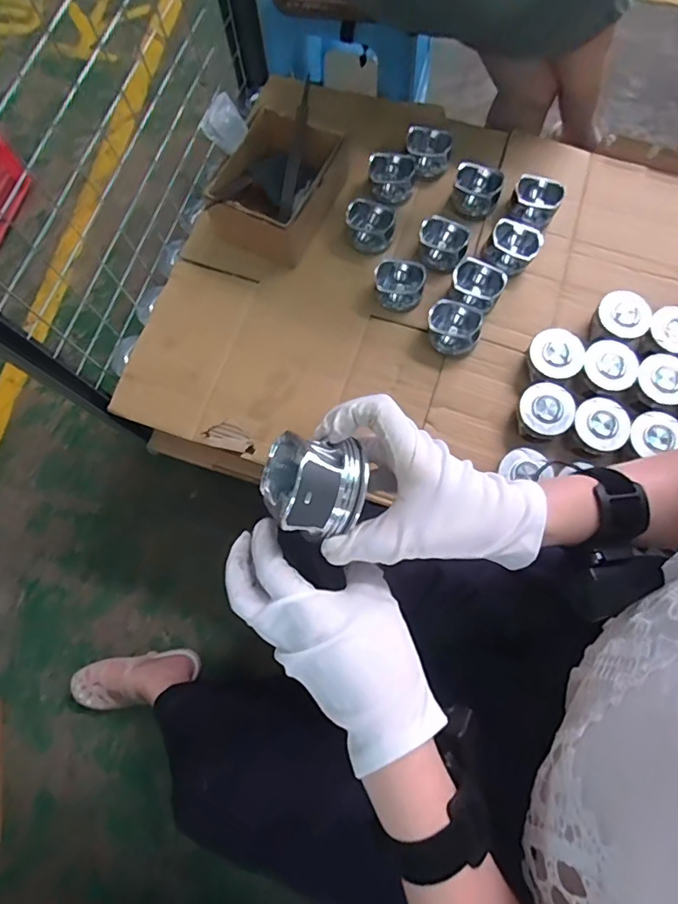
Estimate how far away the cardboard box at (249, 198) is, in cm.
81.6
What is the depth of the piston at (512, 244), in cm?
80.6
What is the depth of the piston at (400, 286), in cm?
78.2
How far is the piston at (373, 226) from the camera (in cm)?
81.7
